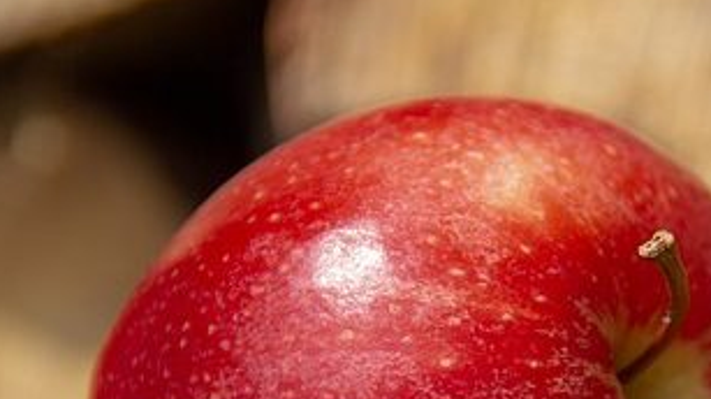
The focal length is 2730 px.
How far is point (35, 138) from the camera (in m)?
0.519
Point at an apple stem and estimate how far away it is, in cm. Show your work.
Position in the image: (675, 307)
Opposite edges: (628, 381), (675, 237)
Size in pixels = sqrt((675 - 628)**2 + (381 - 237)**2) = 151 px
Physical size ~ 1.7 cm
Distance from the camera = focal length * physical size / size in pixels = 2730 * 1.7 / 151 = 30.7 cm
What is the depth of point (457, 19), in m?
0.485
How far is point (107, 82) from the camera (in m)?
0.530
